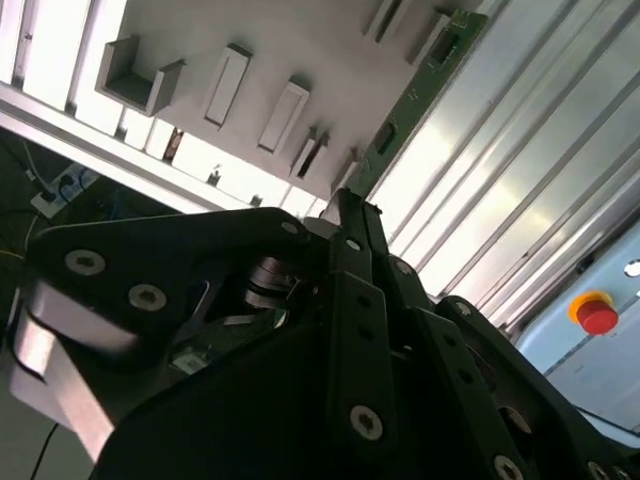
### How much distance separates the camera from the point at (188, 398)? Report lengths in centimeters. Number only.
6.4

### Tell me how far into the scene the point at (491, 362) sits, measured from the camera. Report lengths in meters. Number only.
0.109

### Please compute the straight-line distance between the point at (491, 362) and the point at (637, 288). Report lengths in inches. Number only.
13.3

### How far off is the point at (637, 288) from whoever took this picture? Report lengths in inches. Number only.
14.0

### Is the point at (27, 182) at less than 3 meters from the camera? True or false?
True.

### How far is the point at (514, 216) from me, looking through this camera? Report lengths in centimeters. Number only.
36.3

